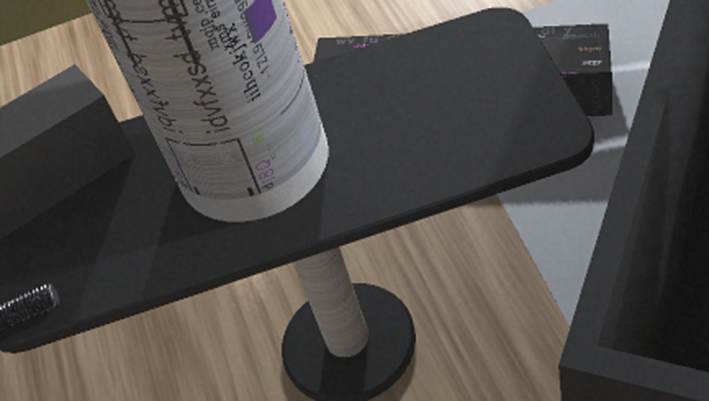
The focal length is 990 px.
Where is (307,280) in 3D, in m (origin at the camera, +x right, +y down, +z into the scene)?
(-0.023, 0.039, 0.498)

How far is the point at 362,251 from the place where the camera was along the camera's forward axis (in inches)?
23.78

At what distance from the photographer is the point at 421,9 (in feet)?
2.41

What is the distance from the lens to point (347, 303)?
51.9 cm

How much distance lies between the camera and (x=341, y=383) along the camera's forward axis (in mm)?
542

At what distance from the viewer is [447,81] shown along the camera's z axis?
1.481ft

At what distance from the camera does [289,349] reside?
1.843 feet

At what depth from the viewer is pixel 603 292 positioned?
0.30m

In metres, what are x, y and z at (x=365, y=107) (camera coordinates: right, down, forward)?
(0.005, -0.042, 0.451)

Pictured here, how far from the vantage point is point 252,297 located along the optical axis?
599mm

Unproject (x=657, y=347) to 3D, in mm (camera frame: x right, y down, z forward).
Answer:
(155, 76, 505)

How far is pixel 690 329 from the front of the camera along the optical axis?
524 millimetres
